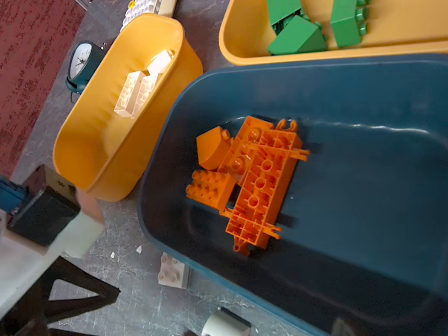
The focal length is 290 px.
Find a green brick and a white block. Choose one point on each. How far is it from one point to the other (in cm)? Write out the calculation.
Green brick: at (350, 13), depth ≈ 24.0 cm
White block: at (174, 271), depth ≈ 29.5 cm
Difference across the image ≈ 26.5 cm
Depth difference = 29.5 - 24.0 = 5.5 cm
Total distance = √(difference across the image² + depth difference²) = √(26.5² + 5.5²) = 27.1 cm
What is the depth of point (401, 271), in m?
0.19
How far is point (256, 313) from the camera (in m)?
0.24
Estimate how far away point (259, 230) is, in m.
0.24
